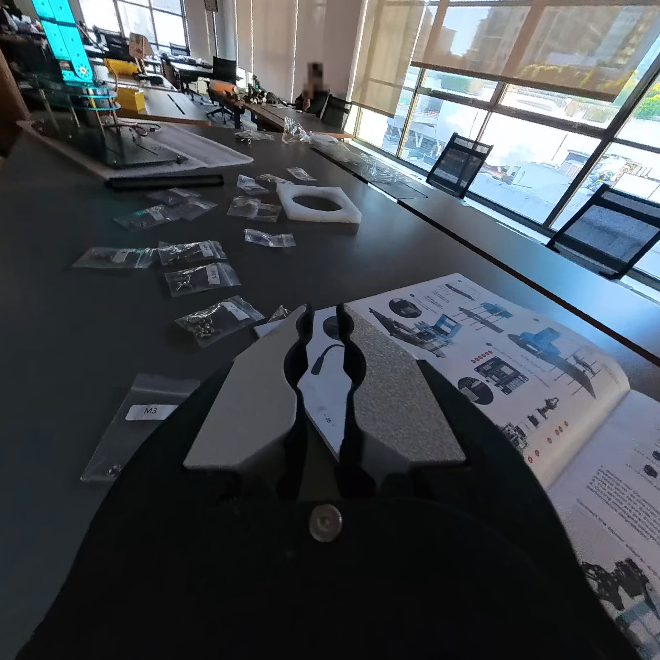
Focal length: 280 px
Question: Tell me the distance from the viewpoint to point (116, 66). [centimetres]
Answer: 323.1 centimetres.

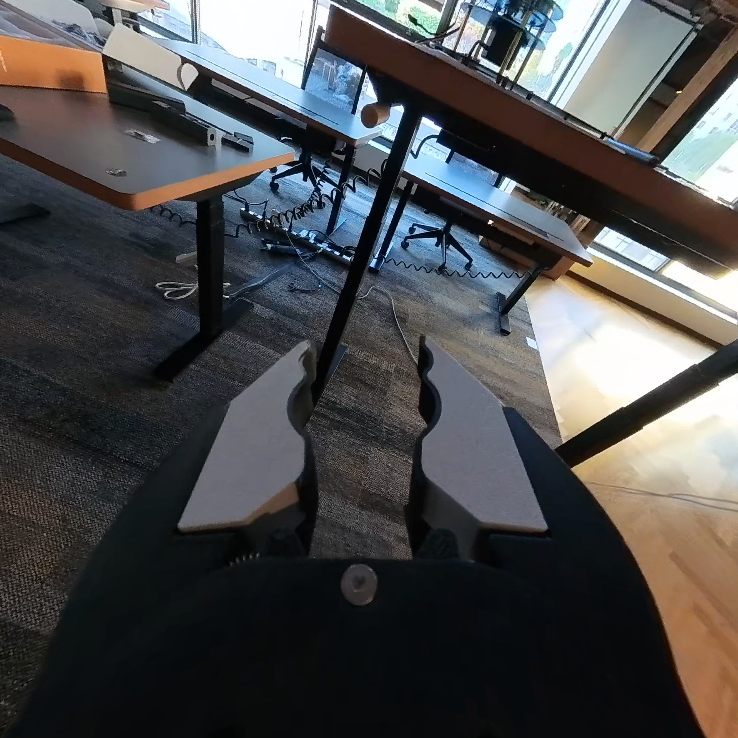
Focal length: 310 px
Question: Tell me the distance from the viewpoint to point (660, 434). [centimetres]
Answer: 201.4 centimetres.

